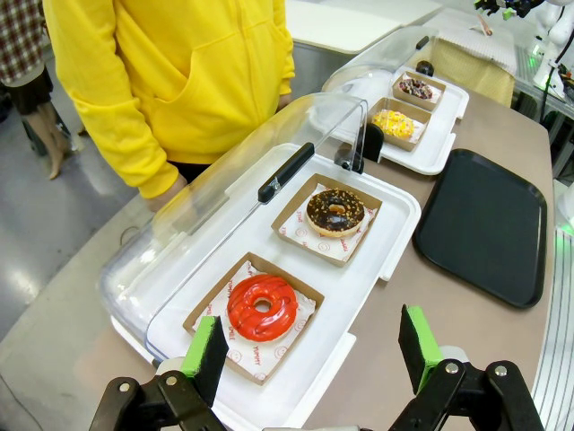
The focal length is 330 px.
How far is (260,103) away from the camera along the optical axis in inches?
23.98

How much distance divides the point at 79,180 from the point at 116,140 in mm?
1930

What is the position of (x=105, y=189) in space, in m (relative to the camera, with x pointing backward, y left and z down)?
(-1.907, 1.196, -0.207)

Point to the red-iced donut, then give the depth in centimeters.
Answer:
(262, 306), 41.5 centimeters

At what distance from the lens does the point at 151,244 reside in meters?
0.437

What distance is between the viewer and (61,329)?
1.264 m

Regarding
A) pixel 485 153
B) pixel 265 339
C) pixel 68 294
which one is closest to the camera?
pixel 265 339

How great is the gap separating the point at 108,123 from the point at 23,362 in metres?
1.510

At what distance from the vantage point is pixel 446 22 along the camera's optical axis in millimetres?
1207

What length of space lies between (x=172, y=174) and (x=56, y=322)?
4.377 feet

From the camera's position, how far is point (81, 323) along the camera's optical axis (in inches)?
50.90

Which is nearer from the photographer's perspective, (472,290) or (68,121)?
(472,290)

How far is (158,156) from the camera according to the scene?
0.529 m

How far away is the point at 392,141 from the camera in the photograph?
0.646m

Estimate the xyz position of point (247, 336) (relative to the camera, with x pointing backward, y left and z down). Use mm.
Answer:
(-384, 50, 143)

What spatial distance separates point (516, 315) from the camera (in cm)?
41.8

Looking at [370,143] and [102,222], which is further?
[102,222]

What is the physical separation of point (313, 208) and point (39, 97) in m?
2.116

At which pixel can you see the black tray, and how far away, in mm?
(489, 223), 537 mm
